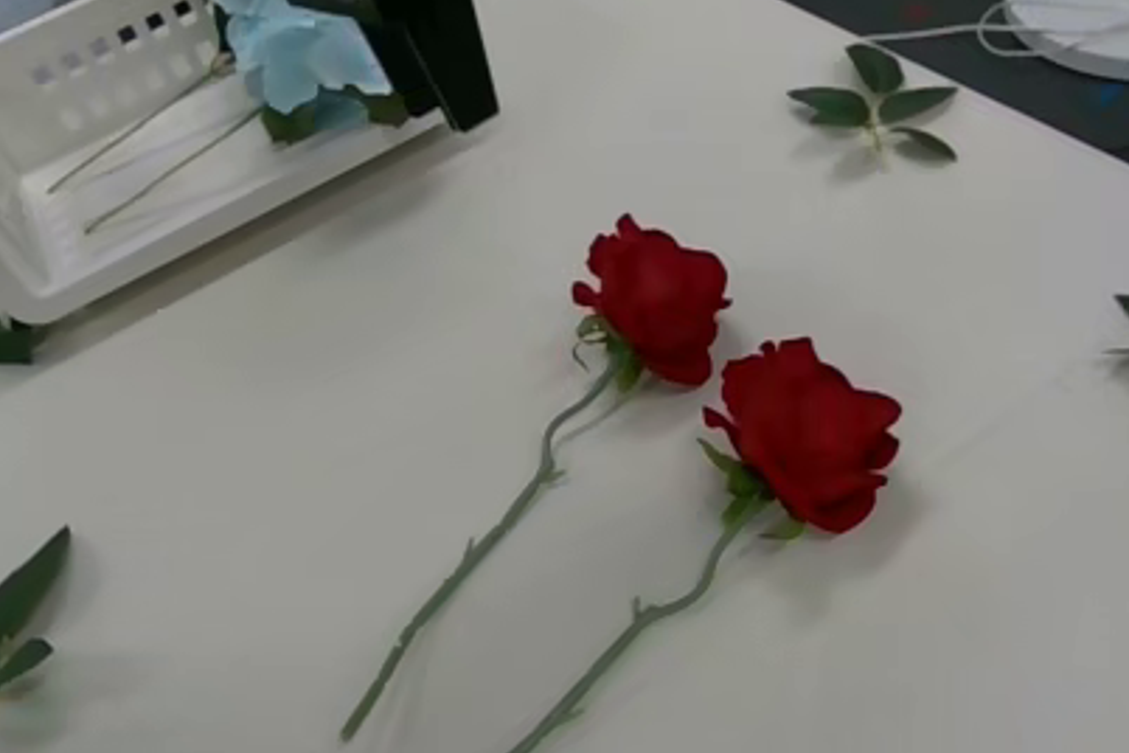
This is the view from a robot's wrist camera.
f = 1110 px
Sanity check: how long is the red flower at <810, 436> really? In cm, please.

Approximately 8.6 centimetres

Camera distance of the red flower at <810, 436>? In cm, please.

Approximately 49.0 centimetres

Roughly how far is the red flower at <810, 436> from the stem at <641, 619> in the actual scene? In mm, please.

Approximately 112 millimetres

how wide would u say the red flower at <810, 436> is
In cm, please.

Approximately 6.1 centimetres

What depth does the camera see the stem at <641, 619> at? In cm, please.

Approximately 50.0 centimetres

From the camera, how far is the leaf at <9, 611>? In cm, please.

Approximately 58.5 centimetres

